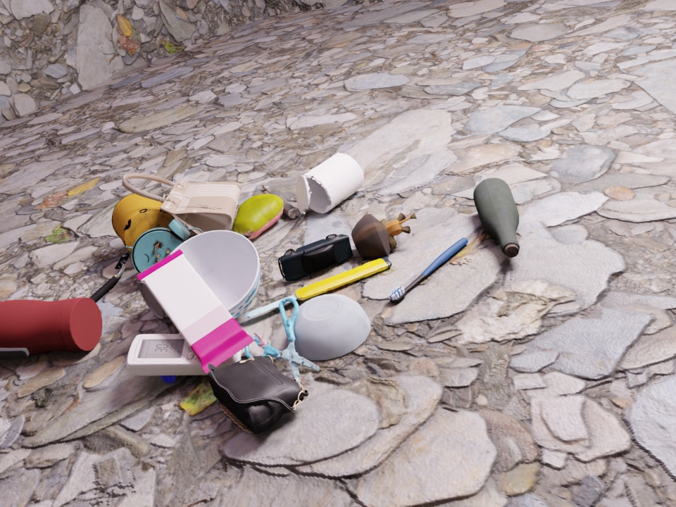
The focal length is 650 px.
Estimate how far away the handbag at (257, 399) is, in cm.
71.4
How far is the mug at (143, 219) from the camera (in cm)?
114.1
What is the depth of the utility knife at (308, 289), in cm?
89.9
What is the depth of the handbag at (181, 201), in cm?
112.3
